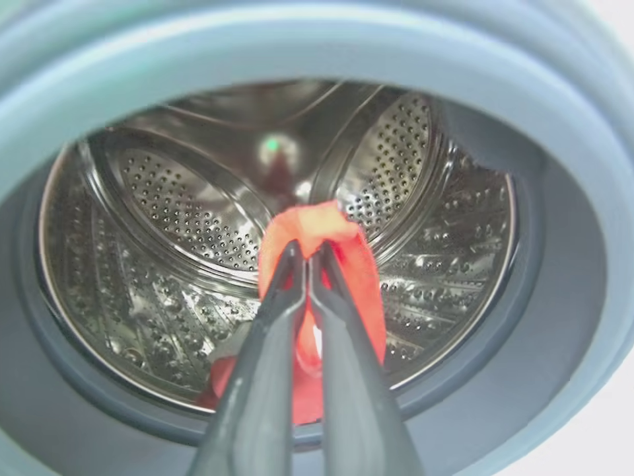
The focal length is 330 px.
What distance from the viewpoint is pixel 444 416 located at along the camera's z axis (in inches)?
10.35

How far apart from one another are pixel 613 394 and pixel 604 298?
0.08 m

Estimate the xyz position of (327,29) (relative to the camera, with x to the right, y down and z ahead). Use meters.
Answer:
(0.002, -0.050, 0.077)

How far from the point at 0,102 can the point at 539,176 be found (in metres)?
0.21

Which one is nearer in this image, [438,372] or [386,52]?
[386,52]

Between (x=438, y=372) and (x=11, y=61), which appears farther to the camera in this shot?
(x=438, y=372)

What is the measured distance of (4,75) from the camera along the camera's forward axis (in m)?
0.08

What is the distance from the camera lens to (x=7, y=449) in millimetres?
154

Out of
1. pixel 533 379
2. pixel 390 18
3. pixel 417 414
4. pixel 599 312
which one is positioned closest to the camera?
pixel 390 18

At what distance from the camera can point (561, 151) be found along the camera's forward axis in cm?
9.9

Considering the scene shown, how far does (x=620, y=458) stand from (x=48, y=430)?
0.37 meters

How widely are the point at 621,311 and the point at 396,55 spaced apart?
0.519 feet

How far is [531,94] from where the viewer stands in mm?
87

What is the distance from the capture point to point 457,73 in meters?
0.08

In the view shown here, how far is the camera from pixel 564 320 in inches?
7.49

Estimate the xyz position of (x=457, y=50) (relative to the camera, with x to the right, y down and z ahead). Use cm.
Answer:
(3.5, -4.7, 8.0)

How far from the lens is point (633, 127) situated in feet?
0.31
